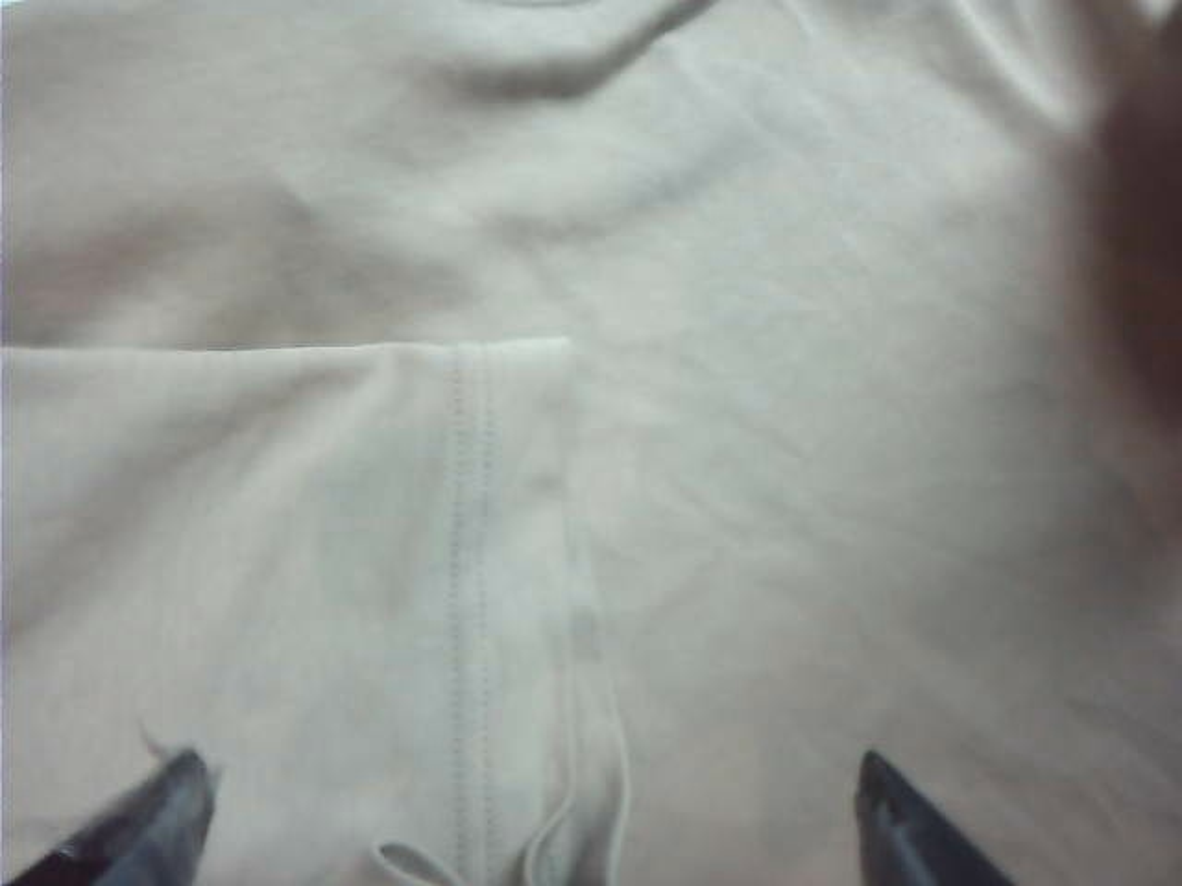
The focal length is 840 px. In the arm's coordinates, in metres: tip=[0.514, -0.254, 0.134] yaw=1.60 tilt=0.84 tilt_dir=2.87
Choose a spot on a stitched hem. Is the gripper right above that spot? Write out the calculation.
Stitched hem: at (473, 610)
Going straight down, the gripper lands at: (430, 740)
Offset right in the image ≈ 0.006 m
Offset up in the image ≈ 0.026 m
Image right, in the arm's axes = (cos(yaw), sin(yaw)) = (cos(1.60), sin(1.60)) = (-0.029, 1.000)
Image up, in the arm's axes = (-sin(yaw), cos(yaw)) = (-1.000, -0.029)
Move = offset right · image right + offset up · image up = 0.006 · (-0.029, 1.000) + 0.026 · (-1.000, -0.029) = (-0.026, 0.005) m
Target = tip + move = (0.514, -0.254) + (-0.026, 0.005) = (0.488, -0.249) m
Length of the move = √((-0.026)² + 0.005²) = 0.026 m
Lined up (within 0.02 m)? 0.026 ≥ 0.02, so no
